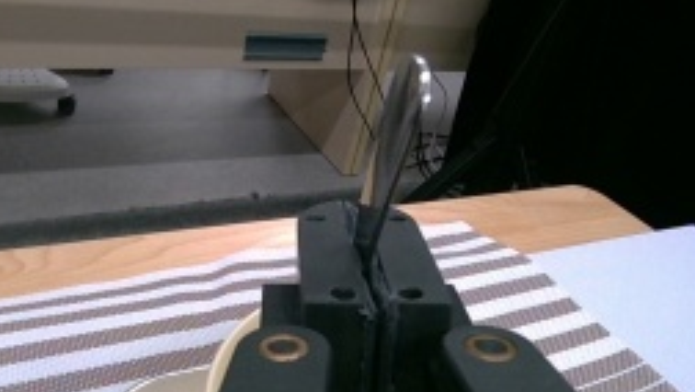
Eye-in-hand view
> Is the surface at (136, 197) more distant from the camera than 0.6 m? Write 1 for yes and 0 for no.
1
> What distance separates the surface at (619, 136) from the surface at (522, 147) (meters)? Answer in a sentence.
The segment joining the surface at (619, 136) and the surface at (522, 147) has a length of 0.24 m.
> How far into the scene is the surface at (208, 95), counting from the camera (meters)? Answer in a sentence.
The surface at (208, 95) appears at a camera distance of 2.00 m.
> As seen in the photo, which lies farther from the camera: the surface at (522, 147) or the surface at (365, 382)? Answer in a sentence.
Of the surface at (522, 147) and the surface at (365, 382), the one farther from the camera is the surface at (522, 147).
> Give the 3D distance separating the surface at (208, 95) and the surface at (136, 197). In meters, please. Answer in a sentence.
The distance separating the surface at (208, 95) and the surface at (136, 197) is roughly 0.68 m.
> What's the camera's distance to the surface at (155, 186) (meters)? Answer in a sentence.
The depth at the surface at (155, 186) is 1.48 m.
